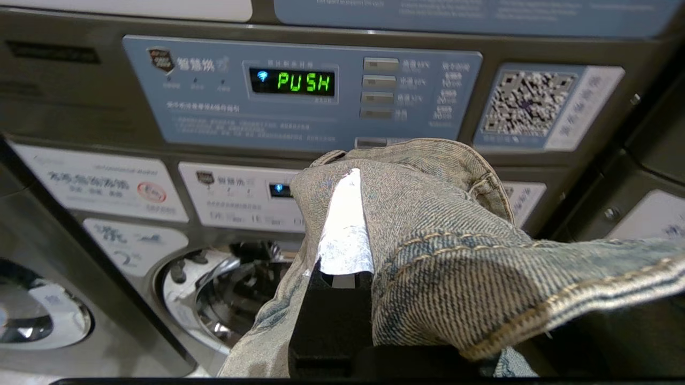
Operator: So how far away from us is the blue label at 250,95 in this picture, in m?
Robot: around 0.30 meters
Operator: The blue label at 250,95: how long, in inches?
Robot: around 11 inches
